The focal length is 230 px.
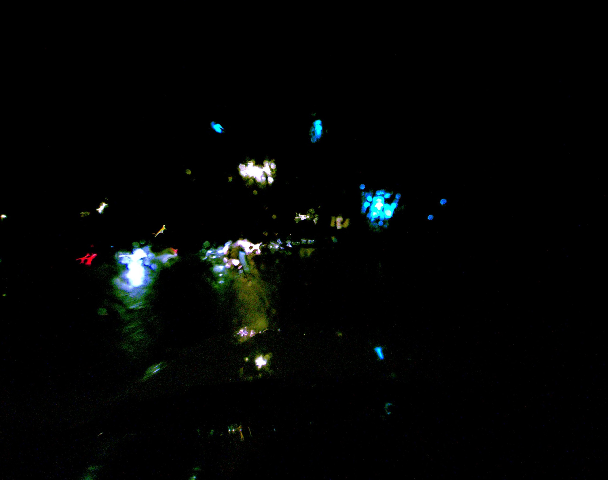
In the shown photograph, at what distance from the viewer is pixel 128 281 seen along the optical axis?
9.69 metres

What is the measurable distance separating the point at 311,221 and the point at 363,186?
200 ft

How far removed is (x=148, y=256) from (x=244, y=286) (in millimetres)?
14877

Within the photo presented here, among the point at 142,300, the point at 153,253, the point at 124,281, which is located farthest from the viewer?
the point at 153,253

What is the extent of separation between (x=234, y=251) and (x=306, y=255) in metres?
41.8

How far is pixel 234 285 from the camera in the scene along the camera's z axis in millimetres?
8219

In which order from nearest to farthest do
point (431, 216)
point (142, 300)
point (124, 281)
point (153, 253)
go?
point (431, 216) → point (142, 300) → point (124, 281) → point (153, 253)

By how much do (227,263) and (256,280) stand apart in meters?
9.08

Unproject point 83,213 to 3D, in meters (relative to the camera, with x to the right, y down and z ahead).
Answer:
(-24.28, -2.72, 24.62)

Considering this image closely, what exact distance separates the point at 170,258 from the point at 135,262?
3340 millimetres

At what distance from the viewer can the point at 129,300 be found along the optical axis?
6364 millimetres

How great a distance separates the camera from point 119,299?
6.34m

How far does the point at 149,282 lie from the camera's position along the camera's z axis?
356 inches

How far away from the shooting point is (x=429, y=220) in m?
5.85

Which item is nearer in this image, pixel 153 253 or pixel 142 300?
pixel 142 300

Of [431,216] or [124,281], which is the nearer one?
[431,216]

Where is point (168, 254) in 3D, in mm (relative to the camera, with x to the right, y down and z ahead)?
(-12919, 1473, 20947)

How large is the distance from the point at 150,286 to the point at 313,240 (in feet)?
202

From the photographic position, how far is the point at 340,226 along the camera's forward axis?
22836 mm

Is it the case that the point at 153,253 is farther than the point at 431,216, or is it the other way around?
the point at 153,253

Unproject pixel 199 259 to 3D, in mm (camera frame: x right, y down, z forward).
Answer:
(-8219, 1530, 17170)

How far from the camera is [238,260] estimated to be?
1883 cm

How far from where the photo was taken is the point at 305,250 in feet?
227
